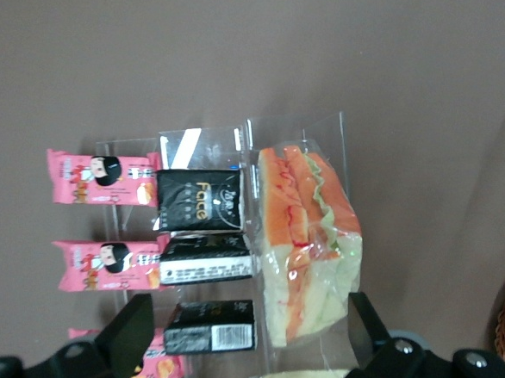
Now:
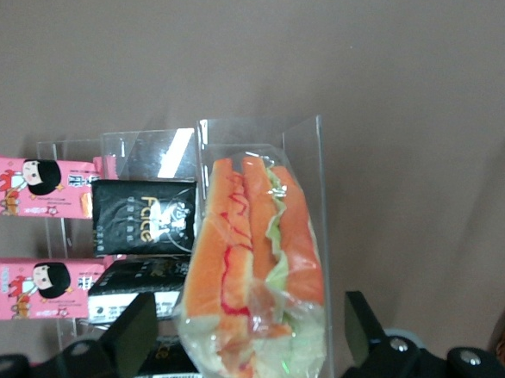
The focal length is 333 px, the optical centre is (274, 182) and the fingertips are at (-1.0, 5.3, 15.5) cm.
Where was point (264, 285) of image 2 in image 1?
[319, 226]
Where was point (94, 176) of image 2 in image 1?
[149, 169]
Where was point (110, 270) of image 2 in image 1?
[172, 243]
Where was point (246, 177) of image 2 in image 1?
[289, 161]
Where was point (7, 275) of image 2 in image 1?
[79, 254]
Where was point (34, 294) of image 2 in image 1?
[102, 269]
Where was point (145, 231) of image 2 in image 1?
[200, 210]
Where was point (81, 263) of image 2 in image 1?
[139, 243]
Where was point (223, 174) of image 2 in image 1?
[271, 159]
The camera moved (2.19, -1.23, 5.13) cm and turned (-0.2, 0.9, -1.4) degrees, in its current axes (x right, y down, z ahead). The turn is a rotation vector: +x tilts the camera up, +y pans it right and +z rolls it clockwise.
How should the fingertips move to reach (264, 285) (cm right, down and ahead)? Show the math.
Match in image 1: (319, 226)
Lens distortion: small
Without the rotation = (319, 226) rotated by (0.2, -0.9, 1.4) degrees = (313, 226)
Parallax in y = 226 - 285 = -59 px
Pixels from centre = 226 - 182 = 44 px
Depth = (focal length × move down - pixels from centre × move ahead) / parallax = (333 × (-1.23) - 44 × 5.13) / (-59) = (-409.59 - 225.72) / (-59) = -635.31 / (-59) = 10.8 cm
Right of the camera = (x - centre x) × depth / focal length = (264 - 274) × 10.8 / 333 = -0.3 cm
Down from the camera = (y - centre y) × depth / focal length = (285 - 182) × 10.8 / 333 = 3.3 cm
Offset = (right, down, depth) - fingertips = (-0.3, 3.3, 10.8) - (-1.0, 5.3, 15.5) = (0.7, -2.0, -4.7) cm
If I closed now, would that point be between the fingertips? no
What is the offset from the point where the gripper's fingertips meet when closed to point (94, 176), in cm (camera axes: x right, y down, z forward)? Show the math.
Match in image 1: (149, 169)
Lens distortion: small
Without the rotation = (149, 169) rotated by (0.2, -0.9, 1.4) degrees = (143, 165)
Parallax in x = 143 - 94 = 49 px
Pixels from centre = 143 - 274 = -131 px
Depth = (focal length × move right - pixels from centre × move ahead) / parallax = (333 × 2.19 - (-131) × 5.13) / 49 = (729.27 - (-672.03)) / 49 = 1401.3 / 49 = 28.6 cm
Right of the camera ≈ -15.6 cm
Down from the camera ≈ -0.4 cm
Offset = (right, down, depth) - fingertips = (-15.6, -0.4, 28.6) - (-1.0, 5.3, 15.5) = (-14.6, -5.7, 13.1) cm
If I closed now, would that point be between the fingertips? no
